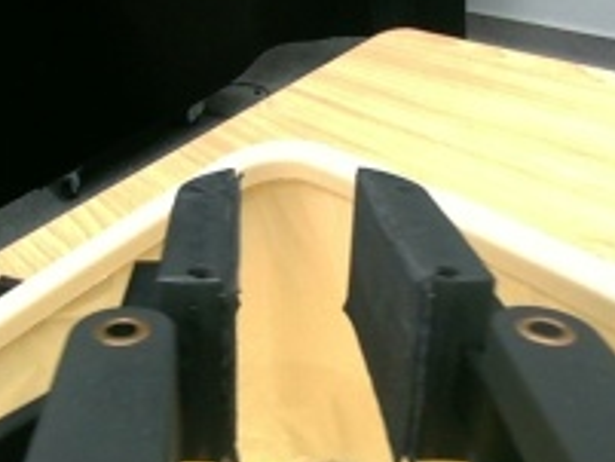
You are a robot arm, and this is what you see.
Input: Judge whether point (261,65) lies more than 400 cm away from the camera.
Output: no
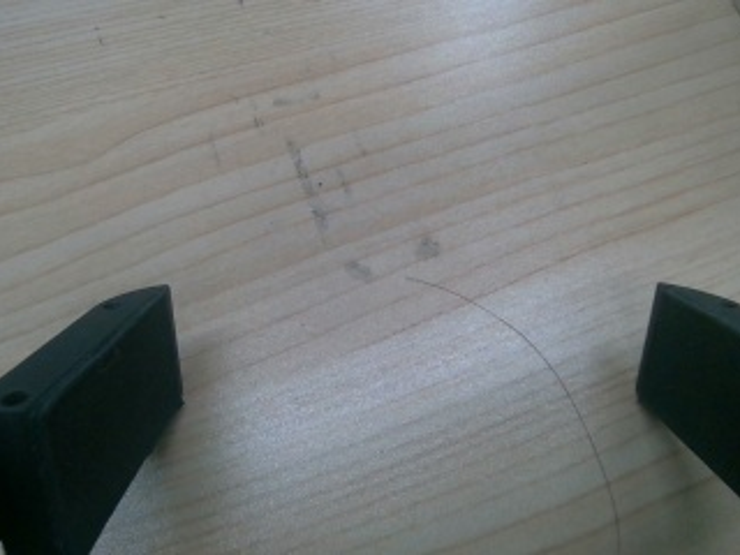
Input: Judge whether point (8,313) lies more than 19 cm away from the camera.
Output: no
